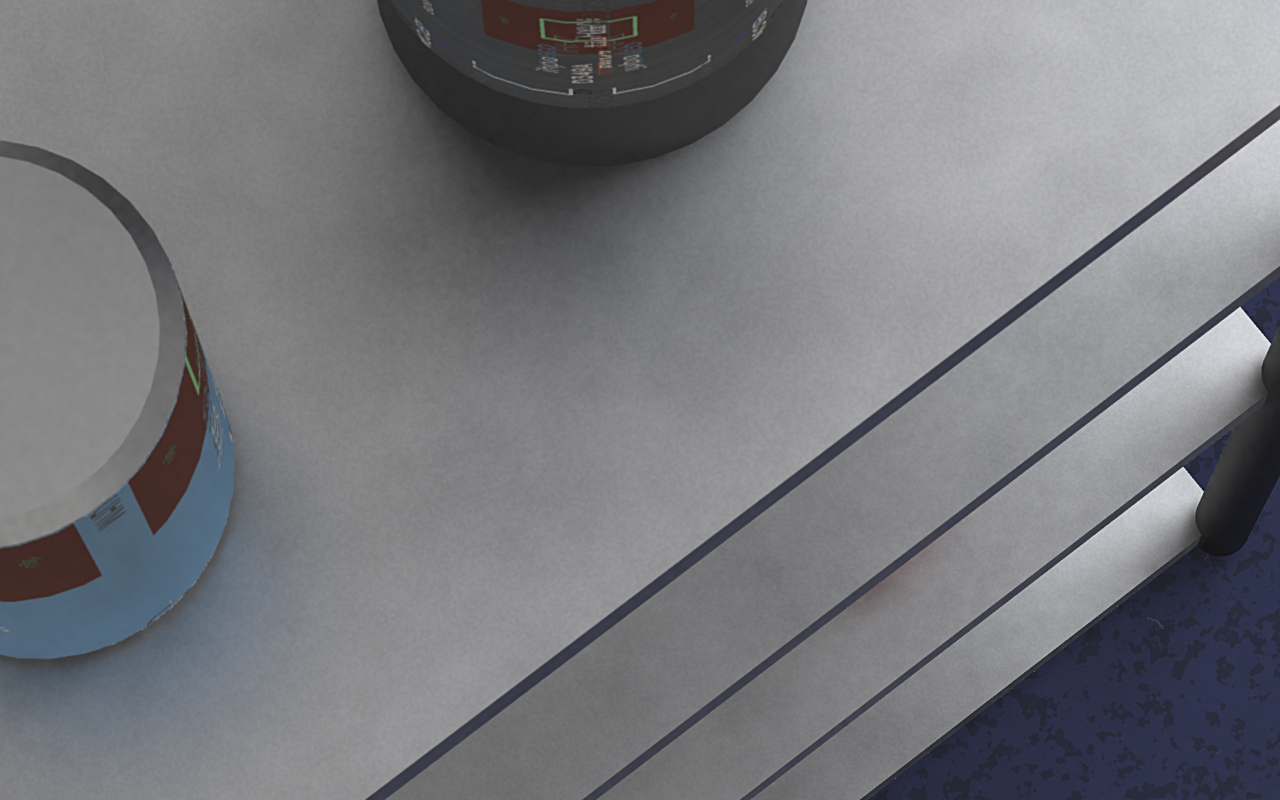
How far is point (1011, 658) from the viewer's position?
5.074ft

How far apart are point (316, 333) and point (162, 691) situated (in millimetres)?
77

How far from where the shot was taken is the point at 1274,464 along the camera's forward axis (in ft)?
4.747

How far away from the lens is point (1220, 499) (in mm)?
1504

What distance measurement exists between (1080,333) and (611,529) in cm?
22.9

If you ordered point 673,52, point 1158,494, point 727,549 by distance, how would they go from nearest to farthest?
point 673,52 < point 727,549 < point 1158,494

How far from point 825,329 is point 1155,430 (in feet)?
1.264

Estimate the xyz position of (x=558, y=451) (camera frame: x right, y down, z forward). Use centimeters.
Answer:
(-1.6, 1.0, 99.9)

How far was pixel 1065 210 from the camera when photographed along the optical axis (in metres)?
1.009

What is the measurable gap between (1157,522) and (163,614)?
0.617 metres

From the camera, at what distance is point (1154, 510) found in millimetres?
1557

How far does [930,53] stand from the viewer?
101.7 cm

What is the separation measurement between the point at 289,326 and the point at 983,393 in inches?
9.32

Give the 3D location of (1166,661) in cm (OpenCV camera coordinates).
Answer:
(16.0, 8.0, 156.1)

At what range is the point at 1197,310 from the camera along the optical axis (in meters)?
1.193

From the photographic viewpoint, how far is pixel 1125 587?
155.1cm

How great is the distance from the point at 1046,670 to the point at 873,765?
0.209ft

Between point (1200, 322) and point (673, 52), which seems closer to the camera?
point (673, 52)

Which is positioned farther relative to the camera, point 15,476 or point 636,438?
point 636,438

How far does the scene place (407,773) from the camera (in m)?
0.990

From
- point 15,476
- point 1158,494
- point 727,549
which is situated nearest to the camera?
point 15,476

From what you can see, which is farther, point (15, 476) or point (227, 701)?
point (227, 701)

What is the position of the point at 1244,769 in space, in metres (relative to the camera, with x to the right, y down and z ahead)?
(0.183, 0.112, 1.553)
